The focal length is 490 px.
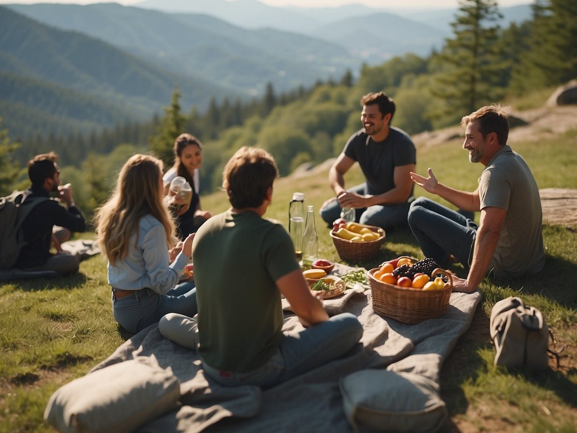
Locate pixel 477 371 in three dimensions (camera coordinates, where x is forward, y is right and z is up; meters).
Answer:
(4.23, 1.62, -1.33)

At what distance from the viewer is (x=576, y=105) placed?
2145cm

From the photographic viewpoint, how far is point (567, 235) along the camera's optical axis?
724 cm

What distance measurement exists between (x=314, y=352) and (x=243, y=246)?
118cm

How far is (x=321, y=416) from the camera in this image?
3655 millimetres

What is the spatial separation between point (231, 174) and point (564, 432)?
2927mm

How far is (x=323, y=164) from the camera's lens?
30948 mm

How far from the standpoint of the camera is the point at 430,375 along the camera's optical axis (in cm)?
402

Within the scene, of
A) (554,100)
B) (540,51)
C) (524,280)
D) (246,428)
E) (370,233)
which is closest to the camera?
(246,428)

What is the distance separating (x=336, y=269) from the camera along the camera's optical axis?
22.2ft

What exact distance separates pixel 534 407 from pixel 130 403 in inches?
118

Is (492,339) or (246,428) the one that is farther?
(492,339)

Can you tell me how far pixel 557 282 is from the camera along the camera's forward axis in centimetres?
581

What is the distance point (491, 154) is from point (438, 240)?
132 cm

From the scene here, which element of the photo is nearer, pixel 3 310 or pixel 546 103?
pixel 3 310

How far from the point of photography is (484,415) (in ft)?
12.2

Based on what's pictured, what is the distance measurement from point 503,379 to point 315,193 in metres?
12.2

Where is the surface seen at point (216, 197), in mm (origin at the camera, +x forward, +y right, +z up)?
(25517, -3815, 1010)

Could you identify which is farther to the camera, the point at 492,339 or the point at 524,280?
the point at 524,280

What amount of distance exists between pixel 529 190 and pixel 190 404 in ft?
13.4

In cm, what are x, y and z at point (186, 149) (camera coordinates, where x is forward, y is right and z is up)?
(772, -162, 108)

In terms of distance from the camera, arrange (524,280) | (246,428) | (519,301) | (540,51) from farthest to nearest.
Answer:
(540,51)
(524,280)
(519,301)
(246,428)

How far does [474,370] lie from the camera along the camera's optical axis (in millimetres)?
4281
